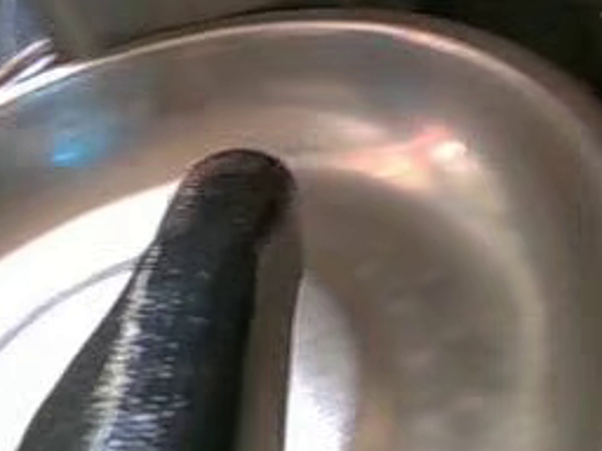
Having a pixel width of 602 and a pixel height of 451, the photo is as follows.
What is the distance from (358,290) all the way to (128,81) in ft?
0.302

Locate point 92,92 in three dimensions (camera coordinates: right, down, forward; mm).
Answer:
(-54, -35, 246)

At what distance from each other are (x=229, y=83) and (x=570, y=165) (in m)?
0.102

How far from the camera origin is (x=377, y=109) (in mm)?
208

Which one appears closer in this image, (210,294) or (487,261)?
(210,294)

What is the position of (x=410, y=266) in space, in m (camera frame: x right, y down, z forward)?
(0.022, 0.008, 0.188)

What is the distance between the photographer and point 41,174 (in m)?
0.247

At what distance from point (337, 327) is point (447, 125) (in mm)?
47

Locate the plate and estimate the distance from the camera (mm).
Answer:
(29, 365), 217 mm

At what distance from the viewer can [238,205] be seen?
0.277 feet

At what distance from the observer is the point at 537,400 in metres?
0.152

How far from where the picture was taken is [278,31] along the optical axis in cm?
22.5

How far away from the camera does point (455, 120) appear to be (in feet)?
0.628

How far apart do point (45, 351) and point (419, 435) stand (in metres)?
0.094

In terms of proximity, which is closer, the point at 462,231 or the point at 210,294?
the point at 210,294

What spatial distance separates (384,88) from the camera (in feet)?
0.676

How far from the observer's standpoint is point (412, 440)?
0.538ft

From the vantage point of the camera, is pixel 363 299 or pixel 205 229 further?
pixel 363 299
